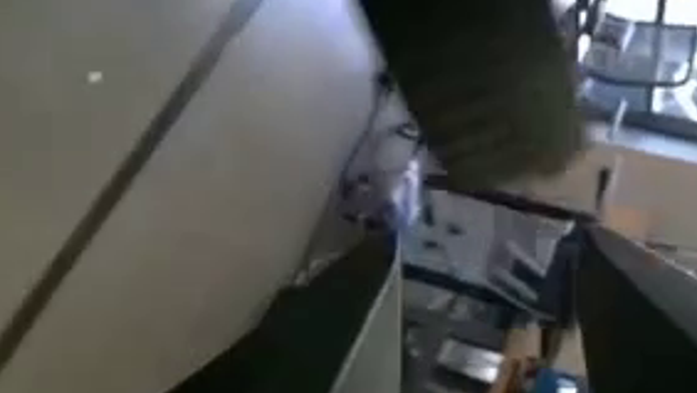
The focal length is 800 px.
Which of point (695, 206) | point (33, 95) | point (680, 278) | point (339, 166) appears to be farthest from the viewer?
point (695, 206)

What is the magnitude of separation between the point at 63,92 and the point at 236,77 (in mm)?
712

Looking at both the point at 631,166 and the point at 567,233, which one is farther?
the point at 631,166

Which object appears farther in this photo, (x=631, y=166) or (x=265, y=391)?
(x=631, y=166)

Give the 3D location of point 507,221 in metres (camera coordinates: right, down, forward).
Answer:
(0.781, 0.117, 3.841)

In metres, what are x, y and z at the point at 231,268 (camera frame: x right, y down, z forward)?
(-0.388, 0.237, 2.785)

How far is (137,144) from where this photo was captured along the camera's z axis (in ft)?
7.026

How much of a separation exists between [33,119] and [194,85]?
580mm

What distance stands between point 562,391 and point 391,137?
131.5cm

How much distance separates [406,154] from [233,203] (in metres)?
1.209

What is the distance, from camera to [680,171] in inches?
176.51

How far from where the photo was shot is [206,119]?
240.8 cm

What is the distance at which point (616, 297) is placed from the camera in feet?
0.286

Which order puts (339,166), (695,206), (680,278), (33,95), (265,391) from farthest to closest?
(695,206)
(339,166)
(33,95)
(680,278)
(265,391)

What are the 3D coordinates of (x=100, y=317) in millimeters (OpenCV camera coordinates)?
(-645, 313, 2201)

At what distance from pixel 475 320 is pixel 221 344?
130.1cm

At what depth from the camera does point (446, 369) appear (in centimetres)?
353.9

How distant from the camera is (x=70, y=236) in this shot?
2003mm

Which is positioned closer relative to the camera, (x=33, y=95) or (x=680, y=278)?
(x=680, y=278)

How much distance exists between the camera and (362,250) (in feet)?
0.319

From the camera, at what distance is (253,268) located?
9.559 feet

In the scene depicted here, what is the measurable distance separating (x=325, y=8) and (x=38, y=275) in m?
1.454

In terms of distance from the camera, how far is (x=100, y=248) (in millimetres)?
2123
